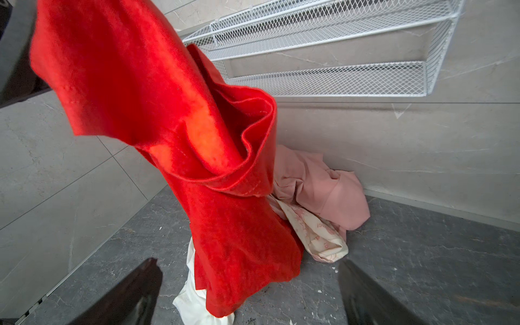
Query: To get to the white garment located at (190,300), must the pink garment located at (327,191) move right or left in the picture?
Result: left
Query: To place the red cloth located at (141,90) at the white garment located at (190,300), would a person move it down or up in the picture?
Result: down
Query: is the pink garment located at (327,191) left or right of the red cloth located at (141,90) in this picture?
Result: right
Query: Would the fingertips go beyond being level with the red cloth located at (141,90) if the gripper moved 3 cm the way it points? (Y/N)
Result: N
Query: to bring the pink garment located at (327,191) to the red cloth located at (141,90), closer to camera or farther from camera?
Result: closer
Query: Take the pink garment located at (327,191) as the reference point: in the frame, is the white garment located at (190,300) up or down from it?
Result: down
